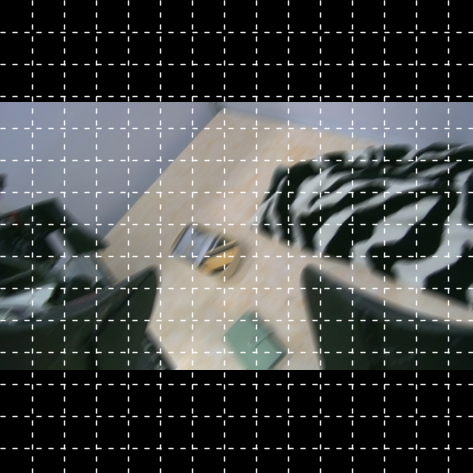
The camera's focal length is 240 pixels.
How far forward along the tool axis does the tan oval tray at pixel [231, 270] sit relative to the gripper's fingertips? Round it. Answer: 0.22 m
